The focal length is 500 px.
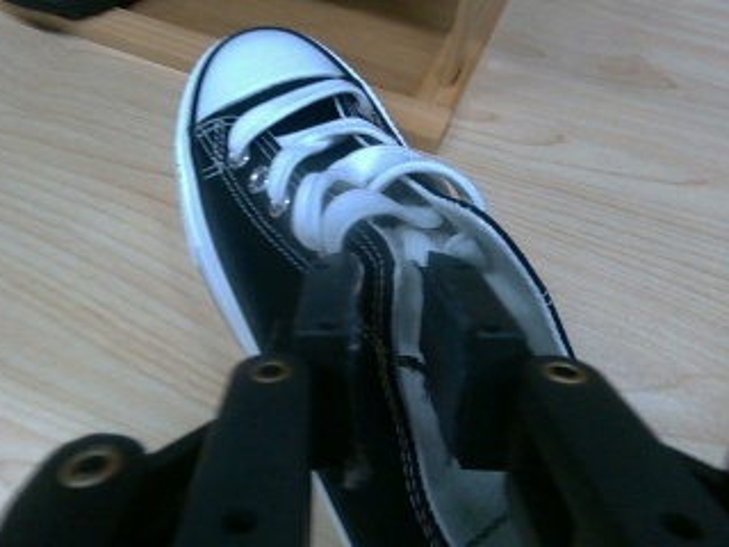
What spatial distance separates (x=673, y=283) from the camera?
0.672 feet

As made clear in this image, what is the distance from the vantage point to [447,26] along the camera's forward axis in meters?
0.271

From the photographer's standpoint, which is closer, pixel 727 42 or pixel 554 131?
pixel 554 131

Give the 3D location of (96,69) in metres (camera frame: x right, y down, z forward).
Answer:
(-0.140, -0.107, 0.250)

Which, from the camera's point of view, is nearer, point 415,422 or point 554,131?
point 415,422

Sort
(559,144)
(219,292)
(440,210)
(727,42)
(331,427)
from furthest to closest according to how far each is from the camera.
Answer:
(727,42)
(559,144)
(219,292)
(440,210)
(331,427)

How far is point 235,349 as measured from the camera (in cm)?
18.0

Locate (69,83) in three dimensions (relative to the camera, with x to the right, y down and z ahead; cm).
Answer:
(-15.1, -9.8, 24.5)

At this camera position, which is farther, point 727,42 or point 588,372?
point 727,42

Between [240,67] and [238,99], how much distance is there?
17mm

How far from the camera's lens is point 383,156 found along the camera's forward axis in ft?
0.388

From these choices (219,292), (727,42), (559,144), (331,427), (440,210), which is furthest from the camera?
(727,42)

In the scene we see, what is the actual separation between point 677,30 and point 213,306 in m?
0.294

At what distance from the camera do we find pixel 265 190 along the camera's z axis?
0.157 m

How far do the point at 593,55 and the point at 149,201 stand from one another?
24.1 centimetres

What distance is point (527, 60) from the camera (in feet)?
0.878

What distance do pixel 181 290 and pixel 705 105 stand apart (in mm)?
268

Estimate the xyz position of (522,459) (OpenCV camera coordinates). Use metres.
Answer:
(0.022, 0.026, 0.071)

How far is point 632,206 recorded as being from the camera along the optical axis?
0.223 m

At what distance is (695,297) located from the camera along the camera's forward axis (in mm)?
202

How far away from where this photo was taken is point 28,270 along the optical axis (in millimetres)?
191

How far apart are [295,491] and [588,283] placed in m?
0.180
